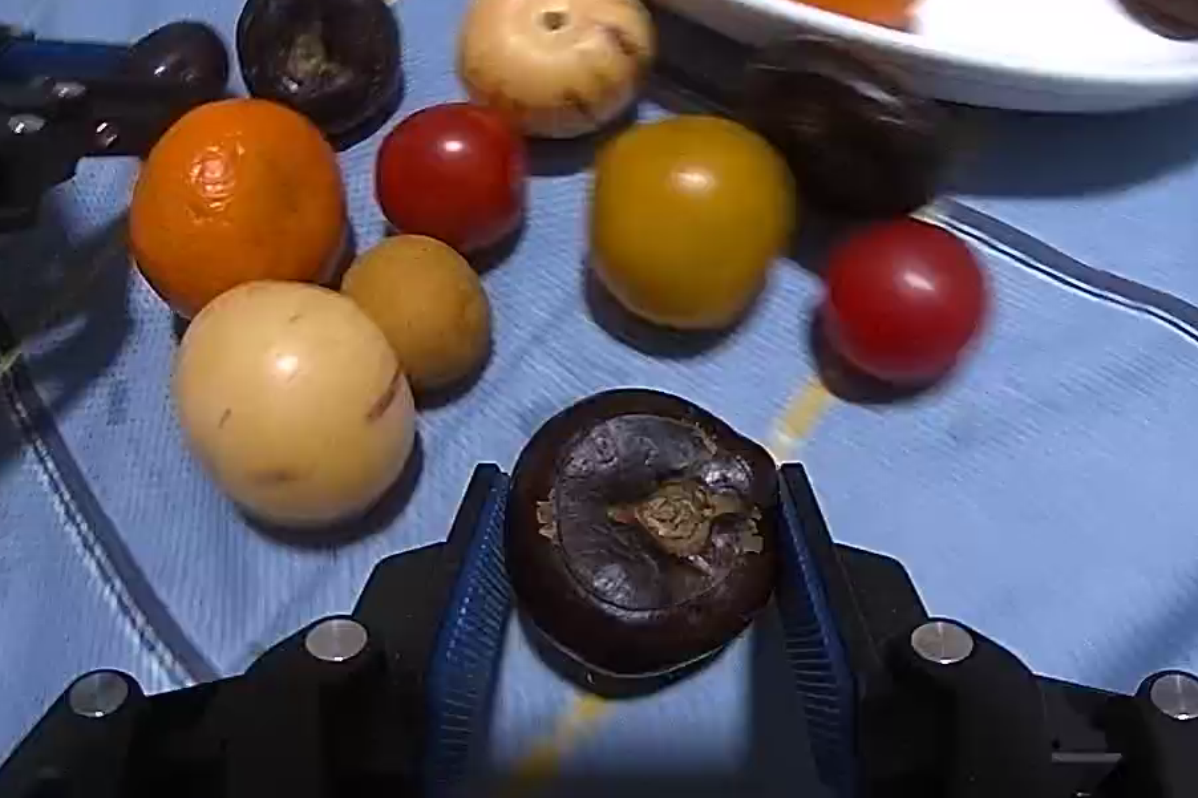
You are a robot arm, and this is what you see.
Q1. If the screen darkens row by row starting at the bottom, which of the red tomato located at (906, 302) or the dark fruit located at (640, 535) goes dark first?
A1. the dark fruit

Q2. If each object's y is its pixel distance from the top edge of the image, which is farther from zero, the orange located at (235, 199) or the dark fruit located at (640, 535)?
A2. the dark fruit

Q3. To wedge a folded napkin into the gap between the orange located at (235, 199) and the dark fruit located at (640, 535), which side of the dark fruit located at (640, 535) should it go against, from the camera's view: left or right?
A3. left

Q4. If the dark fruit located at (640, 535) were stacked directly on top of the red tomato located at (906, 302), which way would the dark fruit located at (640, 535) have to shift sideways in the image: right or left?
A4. right

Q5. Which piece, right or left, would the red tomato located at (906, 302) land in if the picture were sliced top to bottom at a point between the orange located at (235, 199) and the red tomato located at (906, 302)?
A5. right

